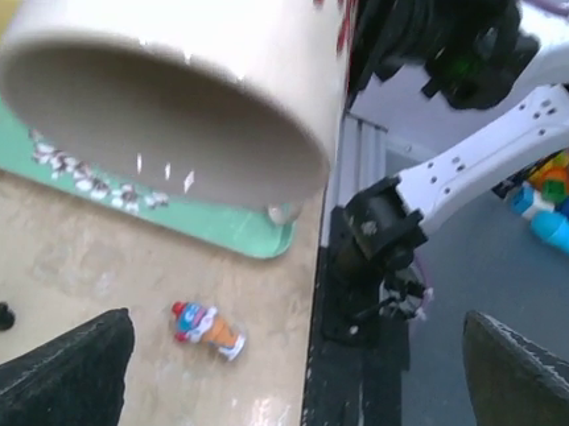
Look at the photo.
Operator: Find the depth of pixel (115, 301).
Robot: 58.0 centimetres
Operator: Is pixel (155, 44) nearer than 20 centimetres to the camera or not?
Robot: yes
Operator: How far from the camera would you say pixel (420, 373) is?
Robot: 64.6 centimetres
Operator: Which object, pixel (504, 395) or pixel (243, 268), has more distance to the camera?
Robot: pixel (243, 268)
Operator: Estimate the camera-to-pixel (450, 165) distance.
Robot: 58.1 centimetres
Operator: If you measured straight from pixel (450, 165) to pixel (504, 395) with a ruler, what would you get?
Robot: 49.7 centimetres
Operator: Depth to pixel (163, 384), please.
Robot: 54.6 centimetres
